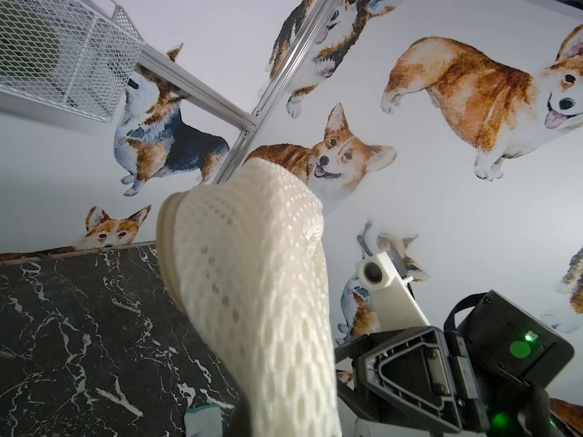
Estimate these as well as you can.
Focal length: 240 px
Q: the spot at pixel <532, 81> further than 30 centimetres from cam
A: Yes
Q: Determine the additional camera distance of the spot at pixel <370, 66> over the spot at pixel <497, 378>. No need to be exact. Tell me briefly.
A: About 36 centimetres further away.
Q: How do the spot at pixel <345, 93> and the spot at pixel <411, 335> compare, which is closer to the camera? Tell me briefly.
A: the spot at pixel <411, 335>
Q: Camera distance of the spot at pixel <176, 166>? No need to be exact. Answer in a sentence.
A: It's roughly 62 centimetres from the lens.
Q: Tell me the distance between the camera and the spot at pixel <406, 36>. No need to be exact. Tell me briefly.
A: Around 60 centimetres.
